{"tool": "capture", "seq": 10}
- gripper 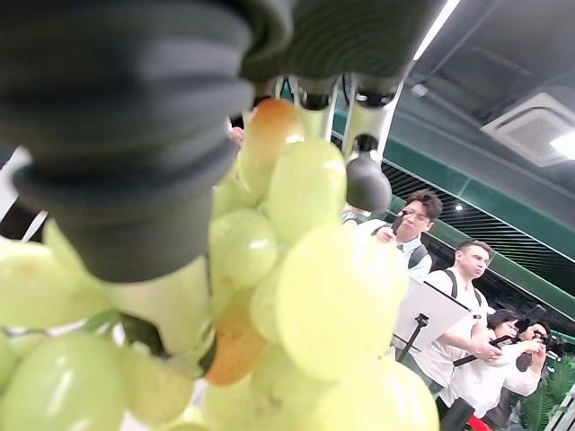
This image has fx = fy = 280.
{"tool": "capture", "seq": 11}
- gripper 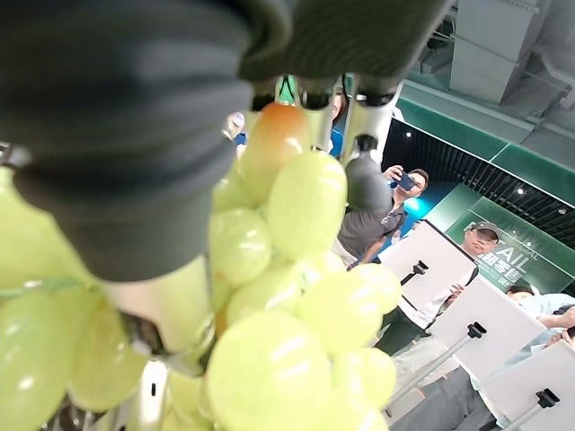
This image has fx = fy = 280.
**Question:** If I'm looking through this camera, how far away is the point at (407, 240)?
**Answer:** 1264 mm

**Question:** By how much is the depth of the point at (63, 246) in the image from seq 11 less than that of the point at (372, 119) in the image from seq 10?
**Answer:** 46 mm

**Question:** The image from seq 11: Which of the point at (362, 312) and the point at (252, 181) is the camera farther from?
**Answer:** the point at (252, 181)

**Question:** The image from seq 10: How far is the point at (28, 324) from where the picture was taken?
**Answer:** 76 mm

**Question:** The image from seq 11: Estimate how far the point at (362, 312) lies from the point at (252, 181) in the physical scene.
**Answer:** 61 mm

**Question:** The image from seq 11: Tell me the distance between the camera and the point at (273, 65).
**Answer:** 85 mm

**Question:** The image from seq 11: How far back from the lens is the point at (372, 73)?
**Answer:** 93 mm

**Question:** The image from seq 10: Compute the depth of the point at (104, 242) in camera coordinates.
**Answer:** 51 mm

